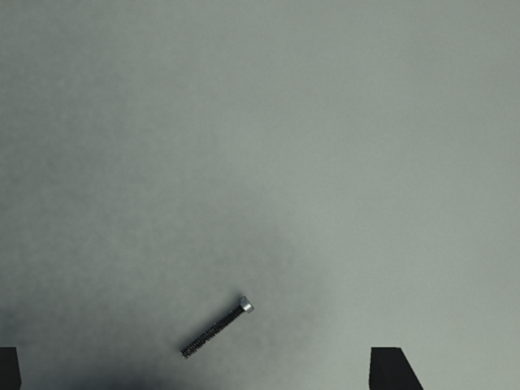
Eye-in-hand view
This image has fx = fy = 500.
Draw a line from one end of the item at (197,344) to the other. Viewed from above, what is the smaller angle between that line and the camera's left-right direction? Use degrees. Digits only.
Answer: 38
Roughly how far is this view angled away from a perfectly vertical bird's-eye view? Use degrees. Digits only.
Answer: 9
